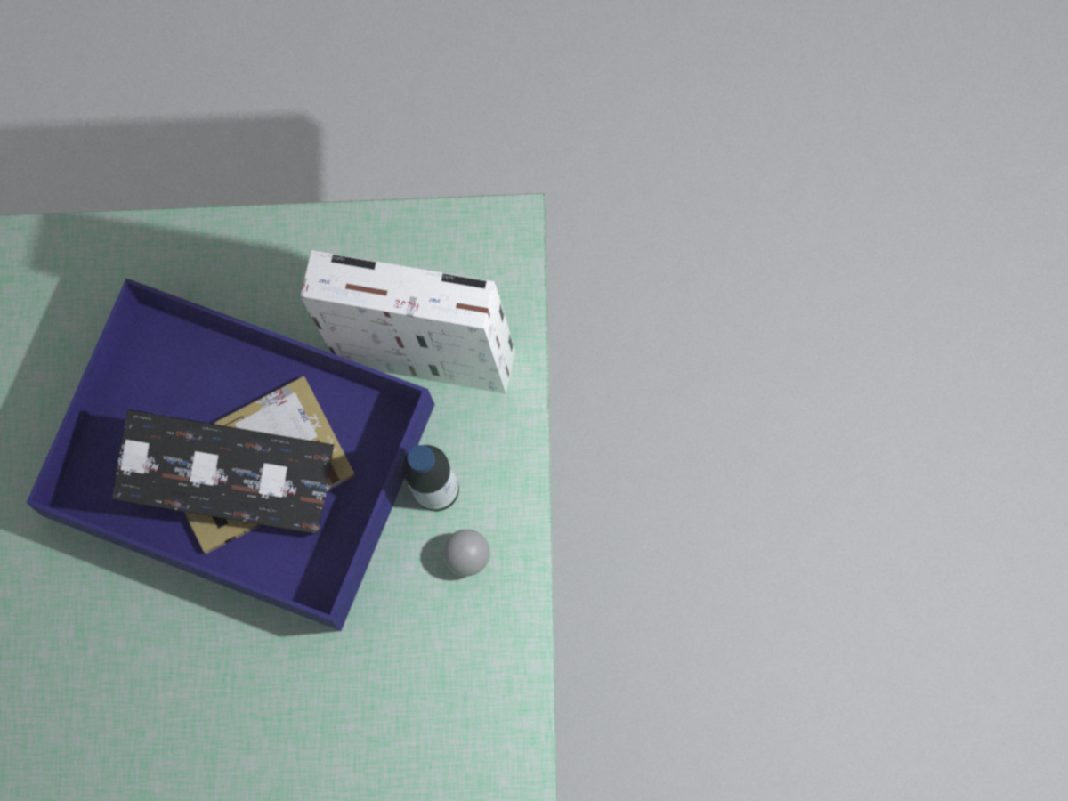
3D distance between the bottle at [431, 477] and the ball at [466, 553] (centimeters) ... 11
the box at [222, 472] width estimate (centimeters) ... 11
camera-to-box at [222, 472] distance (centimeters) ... 316
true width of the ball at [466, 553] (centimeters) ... 6
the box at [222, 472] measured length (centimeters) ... 25
